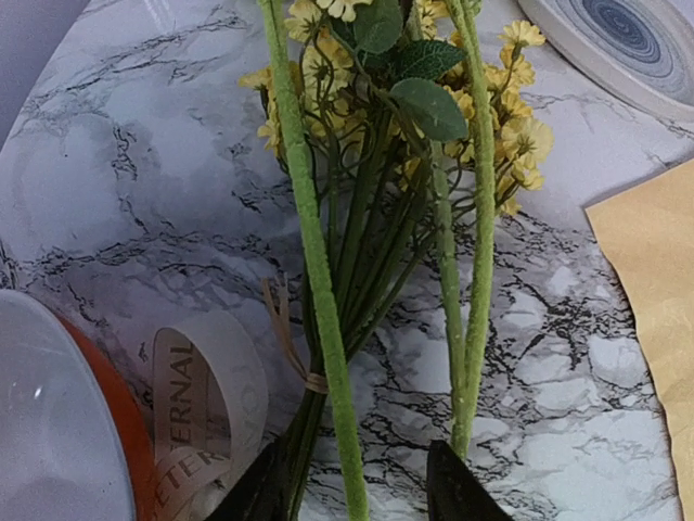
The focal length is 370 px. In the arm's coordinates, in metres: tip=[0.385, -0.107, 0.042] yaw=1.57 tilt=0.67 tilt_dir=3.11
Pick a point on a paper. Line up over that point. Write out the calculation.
Paper: at (644, 225)
Where the gripper would land: (356, 441)
Error right in the picture ≈ 0.151 m
Error up in the picture ≈ 0.083 m
Picture right, in the arm's axes = (cos(yaw), sin(yaw)) = (cos(1.57), sin(1.57)) = (0.001, 1.000)
Picture up, in the arm's axes = (-sin(yaw), cos(yaw)) = (-1.000, 0.001)
Move = error right × picture right + error up × picture up = 0.151 × (0.001, 1.000) + 0.083 × (-1.000, 0.001) = (-0.083, 0.151) m
Target = tip + move = (0.385, -0.107) + (-0.083, 0.151) = (0.302, 0.044) m
Distance to move = √((-0.083)² + 0.151²) = 0.172 m
Lined up to begin with (within 0.02 m)? 0.172 ≥ 0.02, so no
